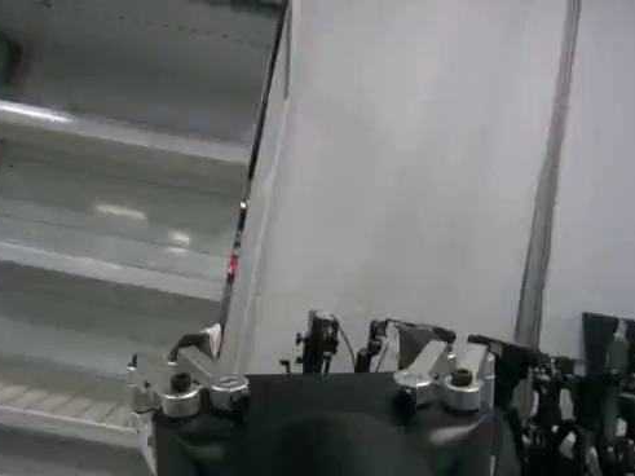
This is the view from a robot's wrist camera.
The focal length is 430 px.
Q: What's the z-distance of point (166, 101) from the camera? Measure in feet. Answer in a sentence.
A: Its depth is about 4.8 feet.
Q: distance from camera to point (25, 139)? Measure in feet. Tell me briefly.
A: Around 4.0 feet.
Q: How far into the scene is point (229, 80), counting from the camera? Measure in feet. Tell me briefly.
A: 4.7 feet.
